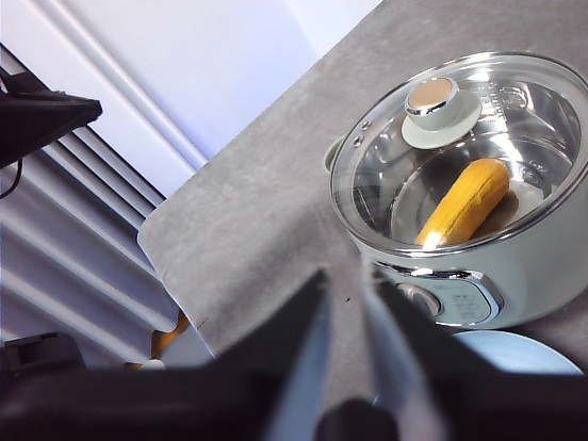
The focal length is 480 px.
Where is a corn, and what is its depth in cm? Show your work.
Pixel: (482, 184)
Opposite edges: (446, 193), (483, 220)
Apparent size = sqrt((483 - 446)^2 + (220 - 193)^2) = 46 px
Real size: about 4.1 cm
Distance from the camera = focal length * real size / apparent size = 480 * 4.1 / 46 = 42.8 cm
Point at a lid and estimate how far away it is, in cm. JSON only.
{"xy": [515, 108], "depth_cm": 47.6}
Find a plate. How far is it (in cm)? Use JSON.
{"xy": [509, 350], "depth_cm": 40.6}
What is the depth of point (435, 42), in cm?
82.9
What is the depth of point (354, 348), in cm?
49.3
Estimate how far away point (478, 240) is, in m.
0.349
